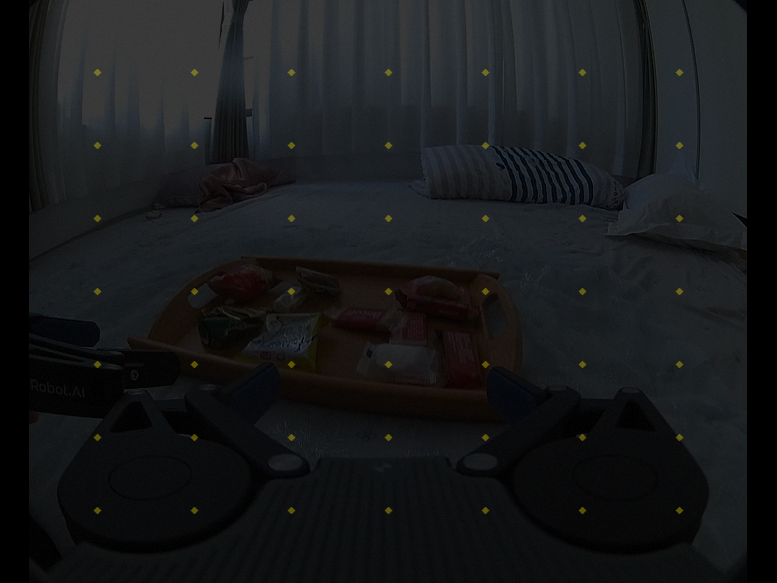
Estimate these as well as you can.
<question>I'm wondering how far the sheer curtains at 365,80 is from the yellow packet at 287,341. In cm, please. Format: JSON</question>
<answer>{"value_cm": 166.2}</answer>
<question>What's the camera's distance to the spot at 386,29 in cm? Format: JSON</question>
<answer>{"value_cm": 137.4}</answer>
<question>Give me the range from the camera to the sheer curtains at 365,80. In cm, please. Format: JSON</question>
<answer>{"value_cm": 151.1}</answer>
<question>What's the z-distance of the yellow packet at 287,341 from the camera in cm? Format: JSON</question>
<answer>{"value_cm": 28.5}</answer>
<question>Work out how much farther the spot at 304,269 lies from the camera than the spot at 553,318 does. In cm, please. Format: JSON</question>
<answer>{"value_cm": 9.1}</answer>
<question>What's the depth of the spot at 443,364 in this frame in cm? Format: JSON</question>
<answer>{"value_cm": 27.1}</answer>
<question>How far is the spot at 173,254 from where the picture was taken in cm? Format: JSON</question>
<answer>{"value_cm": 56.7}</answer>
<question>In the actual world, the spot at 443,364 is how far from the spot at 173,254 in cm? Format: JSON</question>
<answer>{"value_cm": 56.8}</answer>
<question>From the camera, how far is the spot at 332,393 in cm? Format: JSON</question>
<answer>{"value_cm": 23.3}</answer>
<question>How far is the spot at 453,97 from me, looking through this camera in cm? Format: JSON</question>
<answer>{"value_cm": 147.7}</answer>
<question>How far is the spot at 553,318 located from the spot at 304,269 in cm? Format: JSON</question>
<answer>{"value_cm": 31.6}</answer>
